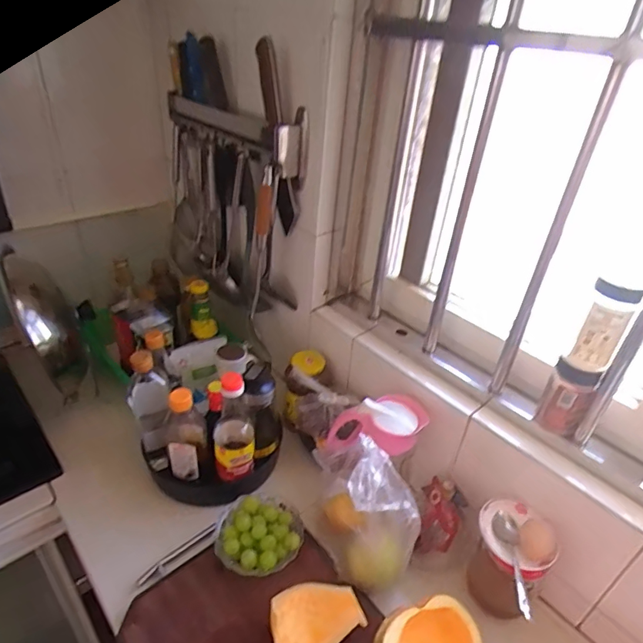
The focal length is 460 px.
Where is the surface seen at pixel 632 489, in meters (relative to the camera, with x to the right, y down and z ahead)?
(0.416, 0.226, 0.613)

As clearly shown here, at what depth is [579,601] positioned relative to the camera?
2.168 feet

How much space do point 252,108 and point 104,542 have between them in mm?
1064

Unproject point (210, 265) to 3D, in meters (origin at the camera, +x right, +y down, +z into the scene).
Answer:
(-0.251, -0.127, 1.038)

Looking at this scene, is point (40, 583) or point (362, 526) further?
point (40, 583)

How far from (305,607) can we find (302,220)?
0.620 meters

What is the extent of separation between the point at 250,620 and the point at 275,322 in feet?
1.798

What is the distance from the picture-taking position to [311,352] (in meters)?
0.902

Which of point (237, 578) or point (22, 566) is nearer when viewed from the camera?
point (237, 578)

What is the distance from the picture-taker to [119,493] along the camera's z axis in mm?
1129

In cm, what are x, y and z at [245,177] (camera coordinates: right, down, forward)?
(-14.5, -27.6, 87.6)

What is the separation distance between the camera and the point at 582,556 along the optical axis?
2.139ft

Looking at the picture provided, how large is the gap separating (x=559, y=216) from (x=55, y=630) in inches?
53.29

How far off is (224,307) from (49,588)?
2.469ft

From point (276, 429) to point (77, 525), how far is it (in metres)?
0.653

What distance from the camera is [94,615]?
1.132 m

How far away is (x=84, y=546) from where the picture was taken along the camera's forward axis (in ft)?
3.713

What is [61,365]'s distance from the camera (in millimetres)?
865

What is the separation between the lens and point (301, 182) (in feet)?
2.662

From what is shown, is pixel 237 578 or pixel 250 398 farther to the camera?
pixel 250 398

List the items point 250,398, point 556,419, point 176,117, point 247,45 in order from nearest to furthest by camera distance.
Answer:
point 556,419, point 250,398, point 247,45, point 176,117

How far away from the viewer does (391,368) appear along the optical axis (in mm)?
838

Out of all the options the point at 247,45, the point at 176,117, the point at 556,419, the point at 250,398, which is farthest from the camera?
the point at 176,117
